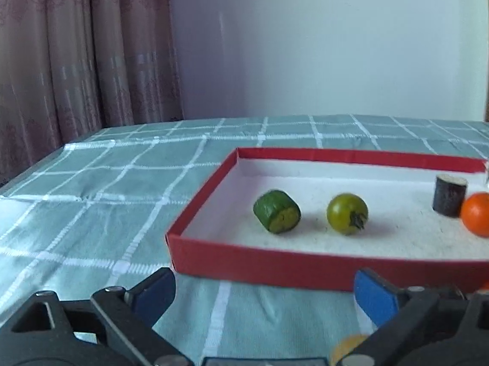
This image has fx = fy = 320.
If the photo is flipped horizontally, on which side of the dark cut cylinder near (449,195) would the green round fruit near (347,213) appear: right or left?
Right.
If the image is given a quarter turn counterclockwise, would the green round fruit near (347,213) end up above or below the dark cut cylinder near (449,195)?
Below.
